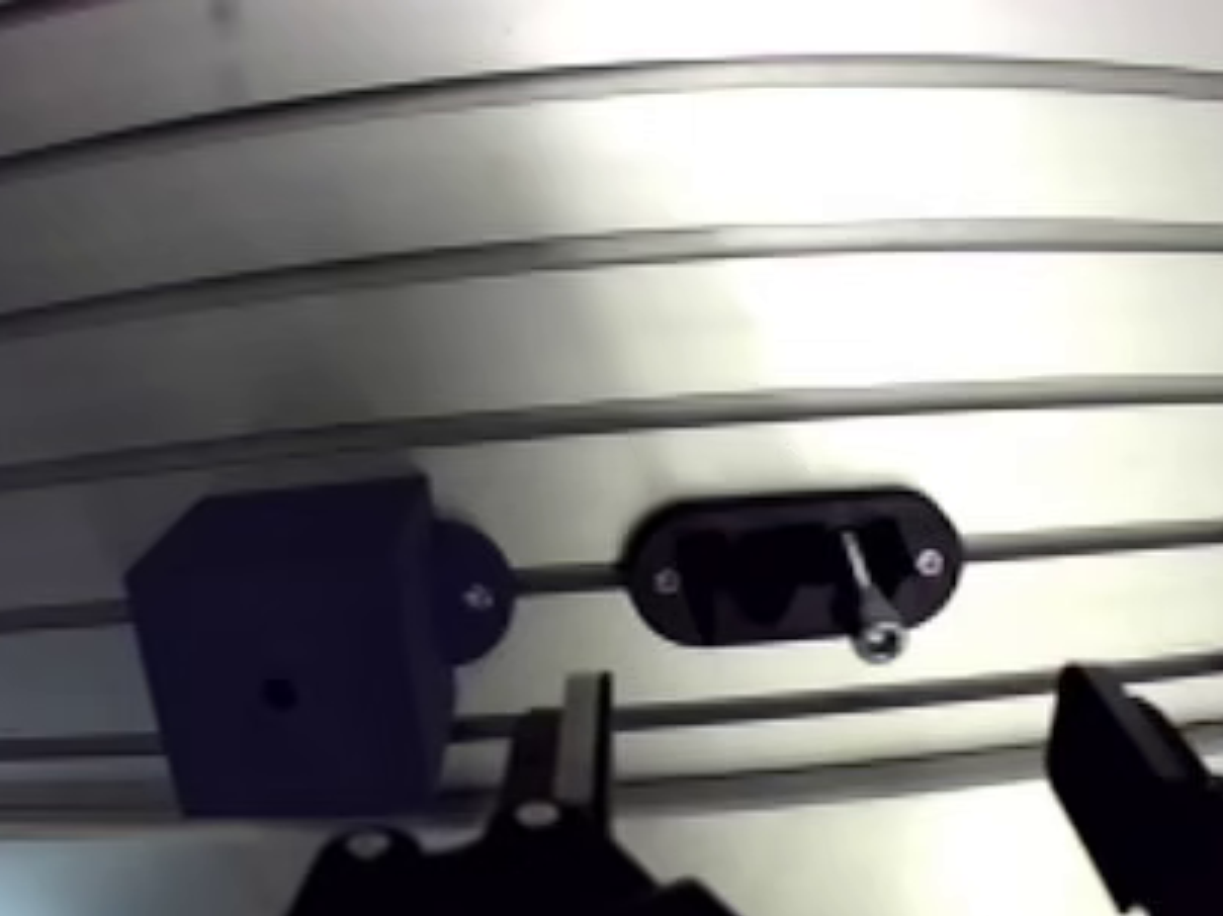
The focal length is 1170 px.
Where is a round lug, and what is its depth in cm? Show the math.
Location: (468, 583)
Edge pixels: (473, 526), (473, 662)
Size in the image = 662 - 526 = 136 px
Actual size ≈ 4.2 cm
Distance from the camera = focal length × actual size / size in the image = 1170 × 4.2 / 136 = 36.1 cm
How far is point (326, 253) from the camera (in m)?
0.32
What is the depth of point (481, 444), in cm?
34.6
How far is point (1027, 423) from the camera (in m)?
0.35
